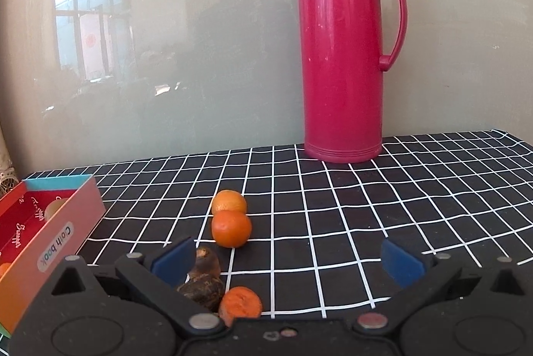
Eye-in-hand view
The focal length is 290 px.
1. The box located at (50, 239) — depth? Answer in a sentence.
In this image, the depth of the box located at (50, 239) is roughly 20.7 centimetres.
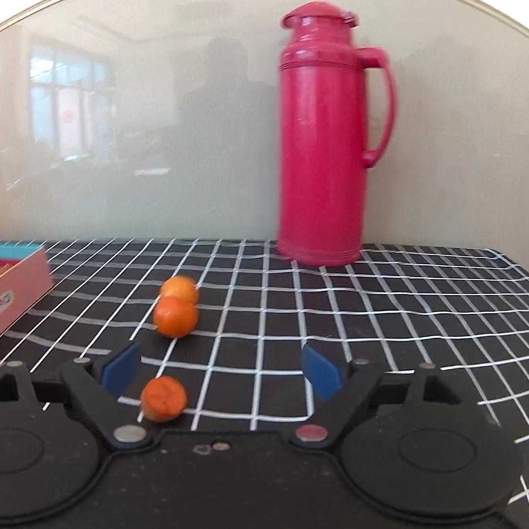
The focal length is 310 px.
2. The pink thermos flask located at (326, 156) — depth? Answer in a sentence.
In this image, the depth of the pink thermos flask located at (326, 156) is roughly 35.4 centimetres.
